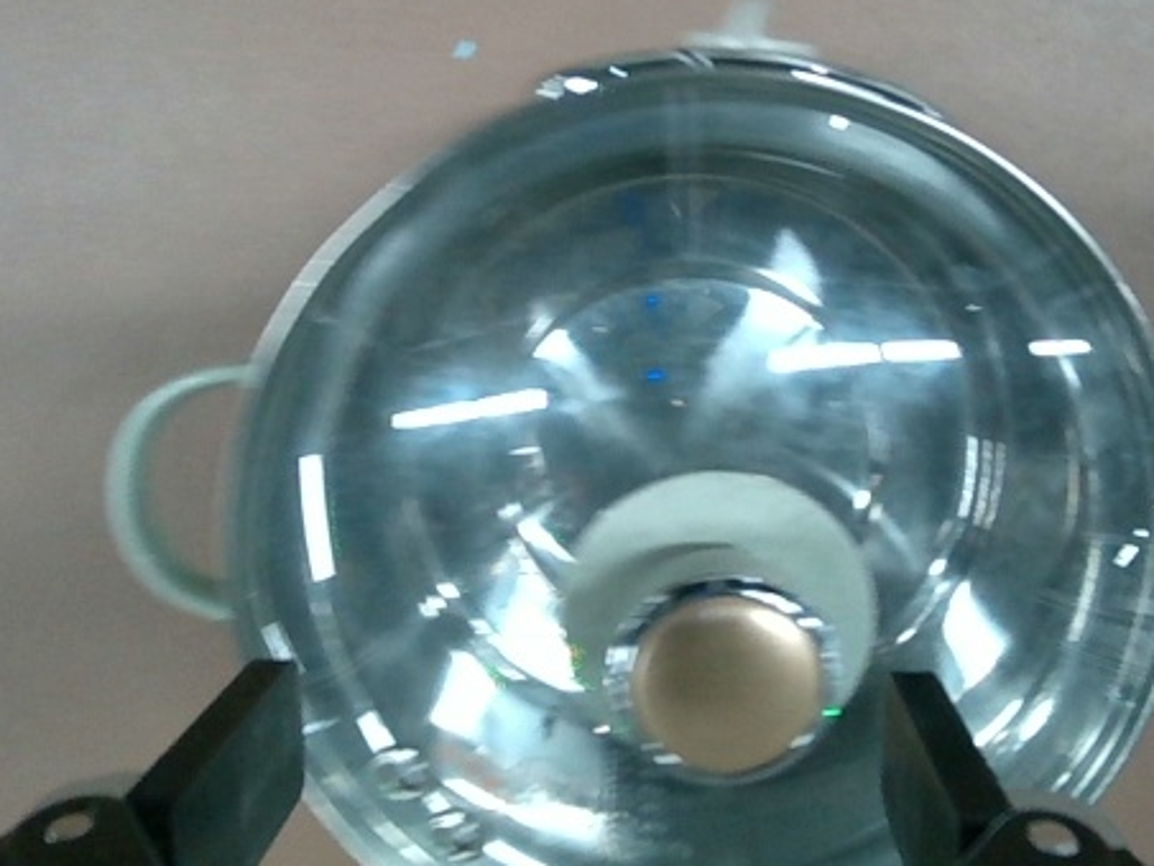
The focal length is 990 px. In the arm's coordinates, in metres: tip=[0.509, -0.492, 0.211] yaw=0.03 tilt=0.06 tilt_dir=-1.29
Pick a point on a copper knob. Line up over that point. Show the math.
Copper knob: pixel (728, 680)
Going straight down, the gripper lands at: (602, 630)
Offset right in the image ≈ 0.025 m
Offset up in the image ≈ -0.007 m
Image right, in the arm's axes = (cos(yaw), sin(yaw)) = (cos(0.03), sin(0.03)) = (1.000, 0.030)
Image up, in the arm's axes = (-sin(yaw), cos(yaw)) = (-0.030, 1.000)
Move = offset right × image right + offset up × image up = 0.025 × (1.000, 0.030) + (-0.007) × (-0.030, 1.000) = (0.025, -0.006) m
New position = tip + move = (0.509, -0.492) + (0.025, -0.006) = (0.534, -0.498) m
Distance to move = √(0.025² + (-0.006)²) = 0.026 m
Lined up before the move (within 0.02 m)? 0.026 ≥ 0.02, so no
